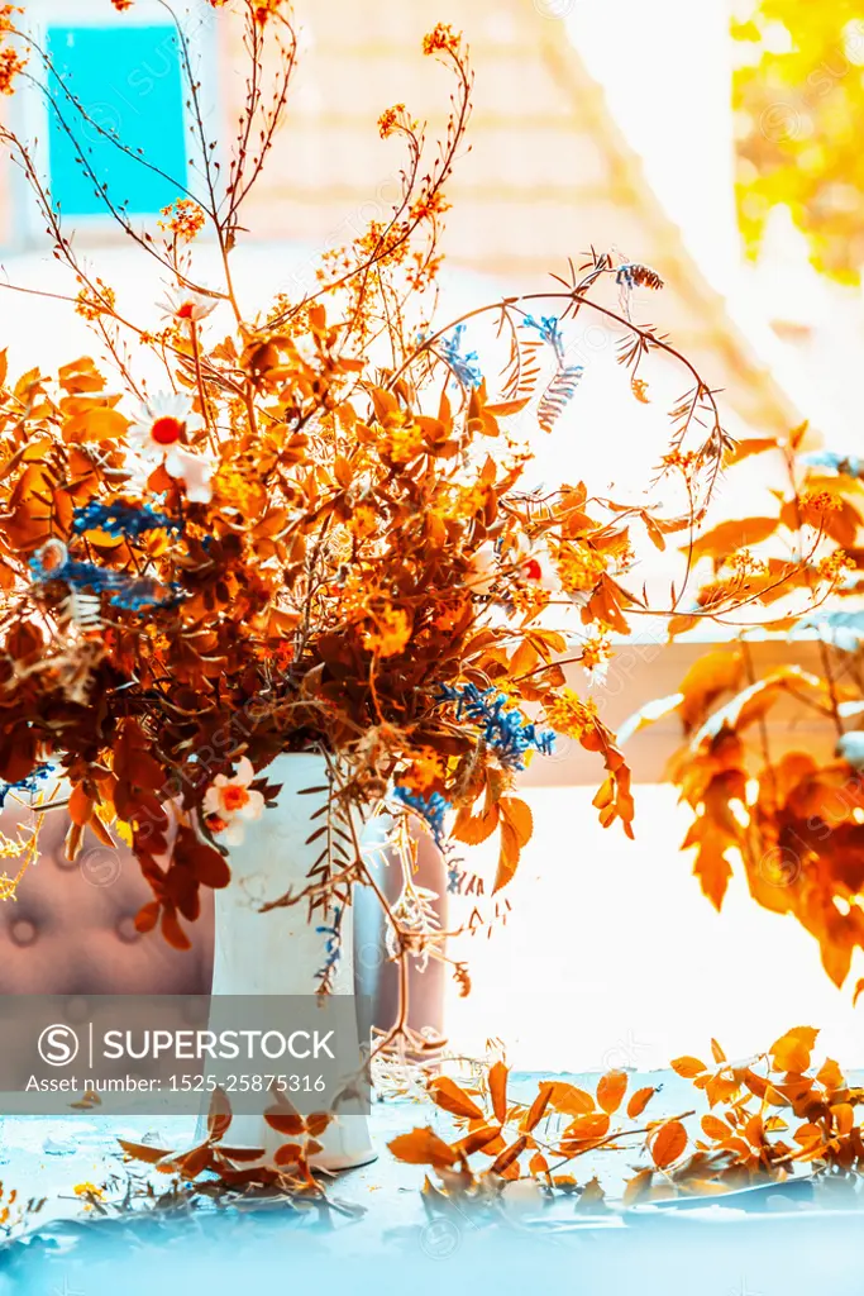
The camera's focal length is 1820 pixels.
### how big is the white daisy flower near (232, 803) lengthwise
It's about 51 mm long.

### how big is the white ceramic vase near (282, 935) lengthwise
Around 252 mm long.

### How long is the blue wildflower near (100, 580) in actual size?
I'd put the blue wildflower near (100, 580) at 85 mm.

